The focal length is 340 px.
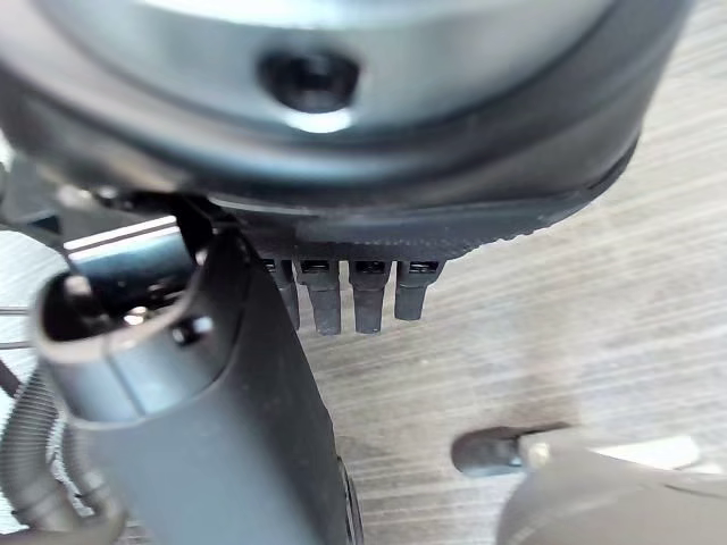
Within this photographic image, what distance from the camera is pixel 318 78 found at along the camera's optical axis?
0.047m

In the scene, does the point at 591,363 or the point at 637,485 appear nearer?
the point at 637,485

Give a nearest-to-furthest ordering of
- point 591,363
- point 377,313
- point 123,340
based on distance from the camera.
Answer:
point 123,340
point 377,313
point 591,363

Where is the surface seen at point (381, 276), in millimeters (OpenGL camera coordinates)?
(7, 3, -128)

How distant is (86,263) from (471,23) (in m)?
0.063

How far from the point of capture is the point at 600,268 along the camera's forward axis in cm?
50.4

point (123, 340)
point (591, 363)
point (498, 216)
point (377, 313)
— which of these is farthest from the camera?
point (591, 363)

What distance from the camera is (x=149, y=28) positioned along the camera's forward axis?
1.56 inches

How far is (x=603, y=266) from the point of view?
1.652 ft

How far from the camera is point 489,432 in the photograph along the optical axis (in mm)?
523

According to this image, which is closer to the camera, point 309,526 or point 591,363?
point 309,526

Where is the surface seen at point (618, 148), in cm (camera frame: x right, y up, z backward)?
(4.6, 2.5, -6.1)

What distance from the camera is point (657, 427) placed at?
49.2cm

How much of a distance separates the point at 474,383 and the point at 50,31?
0.563 meters

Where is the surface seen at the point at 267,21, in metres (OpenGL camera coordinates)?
(-0.011, 0.031, -0.041)

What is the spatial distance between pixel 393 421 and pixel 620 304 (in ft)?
1.251

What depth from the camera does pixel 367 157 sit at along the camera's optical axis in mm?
52

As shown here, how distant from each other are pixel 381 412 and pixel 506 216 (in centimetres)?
53.2

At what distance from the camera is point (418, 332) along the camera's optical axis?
538 mm

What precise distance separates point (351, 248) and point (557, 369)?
0.534 metres

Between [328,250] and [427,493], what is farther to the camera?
[427,493]

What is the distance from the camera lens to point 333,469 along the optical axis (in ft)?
0.262

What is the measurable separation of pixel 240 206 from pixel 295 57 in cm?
2.4
